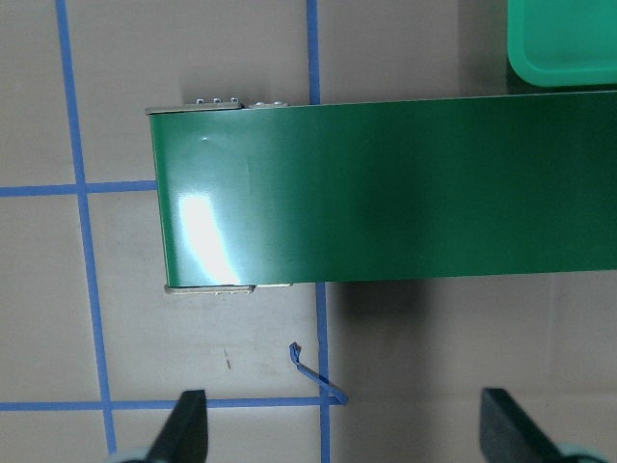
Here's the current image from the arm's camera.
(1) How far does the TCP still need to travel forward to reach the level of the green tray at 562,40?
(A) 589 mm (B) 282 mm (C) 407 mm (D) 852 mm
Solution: B
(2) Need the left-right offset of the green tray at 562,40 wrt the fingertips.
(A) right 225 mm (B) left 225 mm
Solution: A
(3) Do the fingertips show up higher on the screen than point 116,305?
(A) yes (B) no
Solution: B
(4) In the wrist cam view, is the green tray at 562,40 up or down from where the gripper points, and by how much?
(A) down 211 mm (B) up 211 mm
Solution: B
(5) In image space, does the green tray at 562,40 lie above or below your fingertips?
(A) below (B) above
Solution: B
